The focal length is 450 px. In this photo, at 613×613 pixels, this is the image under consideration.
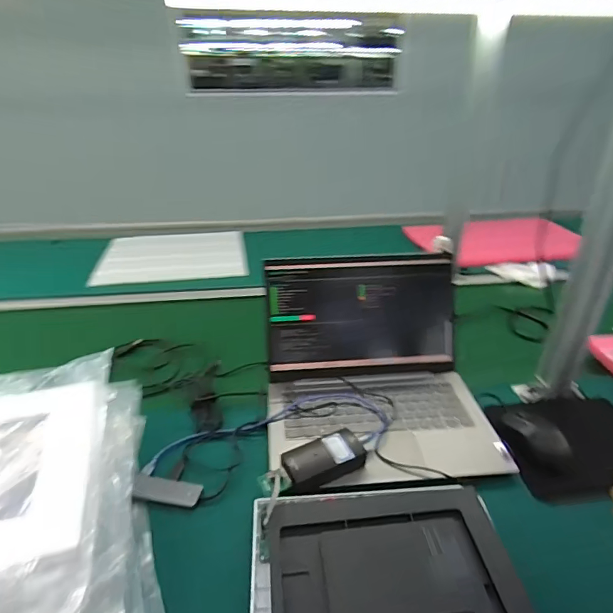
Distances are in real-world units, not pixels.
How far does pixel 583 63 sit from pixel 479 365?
27.19 inches

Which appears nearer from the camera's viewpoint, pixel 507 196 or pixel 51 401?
pixel 51 401

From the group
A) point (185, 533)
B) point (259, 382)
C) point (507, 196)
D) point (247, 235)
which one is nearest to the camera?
point (185, 533)

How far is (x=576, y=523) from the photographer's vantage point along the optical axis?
0.536m

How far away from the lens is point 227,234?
1426 millimetres

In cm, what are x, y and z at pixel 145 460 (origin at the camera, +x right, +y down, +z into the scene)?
(-22.3, 21.3, 61.5)

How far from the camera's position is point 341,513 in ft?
1.710

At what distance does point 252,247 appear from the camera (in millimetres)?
1491

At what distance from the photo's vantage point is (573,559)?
52.6 cm

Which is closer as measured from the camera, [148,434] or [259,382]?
[148,434]

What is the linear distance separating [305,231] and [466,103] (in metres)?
0.662

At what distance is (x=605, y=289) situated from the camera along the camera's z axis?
622mm

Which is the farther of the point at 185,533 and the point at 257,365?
the point at 257,365

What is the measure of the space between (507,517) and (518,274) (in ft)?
2.343

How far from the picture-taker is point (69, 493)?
0.450 m

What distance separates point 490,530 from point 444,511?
0.051m

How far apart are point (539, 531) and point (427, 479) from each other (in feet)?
0.483

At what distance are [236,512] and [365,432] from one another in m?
0.203

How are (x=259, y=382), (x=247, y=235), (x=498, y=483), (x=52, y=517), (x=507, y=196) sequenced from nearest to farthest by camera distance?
(x=52, y=517), (x=498, y=483), (x=259, y=382), (x=507, y=196), (x=247, y=235)

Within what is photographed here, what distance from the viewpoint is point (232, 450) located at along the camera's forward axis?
634 mm

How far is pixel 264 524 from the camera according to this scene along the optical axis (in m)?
0.512

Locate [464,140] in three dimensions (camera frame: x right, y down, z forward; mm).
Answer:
(369, -388, 1038)

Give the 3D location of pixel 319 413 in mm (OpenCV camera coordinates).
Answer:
(21, 166, 687)
